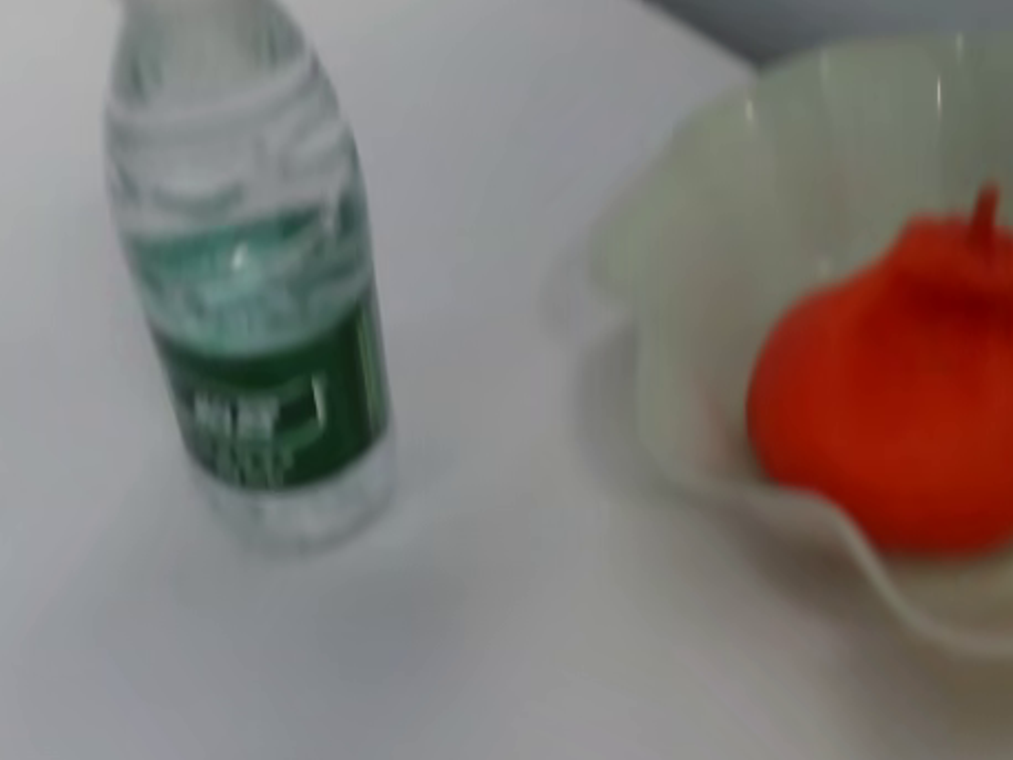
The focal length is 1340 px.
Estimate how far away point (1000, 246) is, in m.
0.33
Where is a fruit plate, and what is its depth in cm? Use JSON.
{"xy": [677, 277], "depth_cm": 38.3}
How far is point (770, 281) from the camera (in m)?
0.41
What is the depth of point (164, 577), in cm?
38.1
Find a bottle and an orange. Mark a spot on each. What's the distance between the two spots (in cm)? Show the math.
Bottle: pixel (251, 294), depth ≈ 30.7 cm
Orange: pixel (918, 409), depth ≈ 33.5 cm
Difference across the image ≈ 16.5 cm
Depth difference = 33.5 - 30.7 = 2.8 cm
Total distance = √(difference across the image² + depth difference²) = √(16.5² + 2.8²) = 16.7 cm
